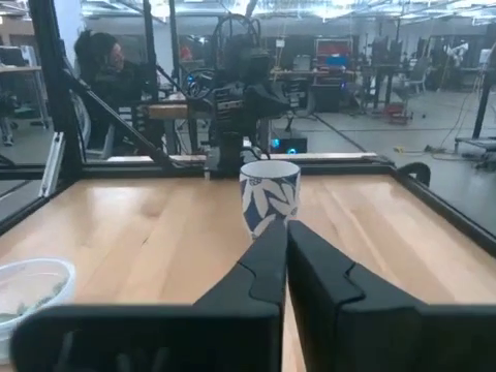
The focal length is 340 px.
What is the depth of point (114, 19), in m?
3.327
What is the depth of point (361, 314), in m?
0.055
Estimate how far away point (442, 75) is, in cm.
501.4
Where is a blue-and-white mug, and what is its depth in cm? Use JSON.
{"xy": [278, 186], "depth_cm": 43.7}
